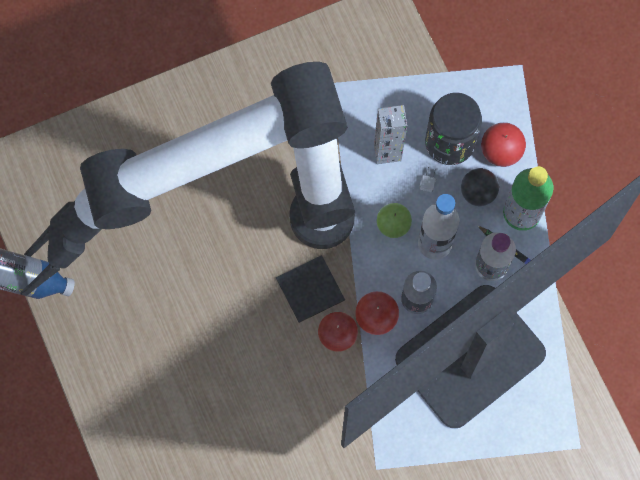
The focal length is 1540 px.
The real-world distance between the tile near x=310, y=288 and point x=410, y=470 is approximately 0.36 m.
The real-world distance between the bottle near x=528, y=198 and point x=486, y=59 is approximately 1.10 m.
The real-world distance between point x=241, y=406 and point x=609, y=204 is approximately 0.75 m.
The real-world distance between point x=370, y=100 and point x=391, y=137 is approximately 0.18 m.
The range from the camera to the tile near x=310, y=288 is 2.66 m.
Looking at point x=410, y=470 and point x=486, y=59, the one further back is point x=486, y=59.
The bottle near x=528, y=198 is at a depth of 2.55 m.
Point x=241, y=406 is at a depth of 2.60 m.
